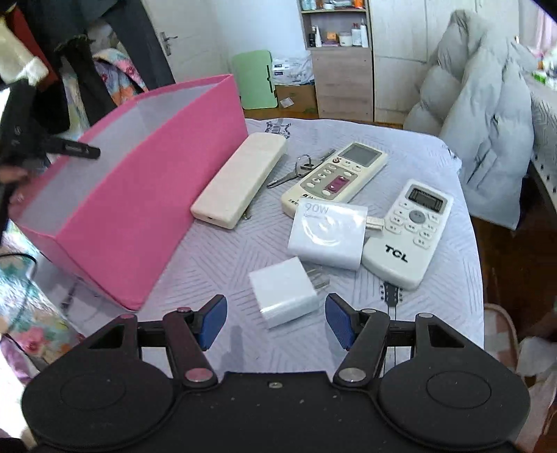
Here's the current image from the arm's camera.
Query: Say whether pixel (x=233, y=304) is located less than 0.1 metres from the camera that shot this.
[a] No
[b] Yes
Result: [a] No
Query: Say whether pixel (x=192, y=151) is located less than 0.42 metres from the camera that shot this.
[a] No
[b] Yes
Result: [b] Yes
Query: Say whether pixel (x=123, y=105) is located less than 0.6 metres from the camera that shot this.
[a] No
[b] Yes
Result: [b] Yes
Query: Say whether pixel (x=156, y=97) is located less than 0.2 metres from the camera that shot this.
[a] No
[b] Yes
Result: [a] No
Query: Say whether pixel (x=296, y=223) is located less than 0.3 metres from the camera that shot this.
[a] No
[b] Yes
Result: [b] Yes
Query: Say whether pixel (x=315, y=159) is located less than 0.16 metres from the camera that shot this.
[a] No
[b] Yes
Result: [a] No
Query: Along the viewing direction, how far away is pixel (x=467, y=275)?
[a] 0.170 metres
[b] 0.043 metres
[c] 0.085 metres
[d] 0.340 metres
Result: [a] 0.170 metres
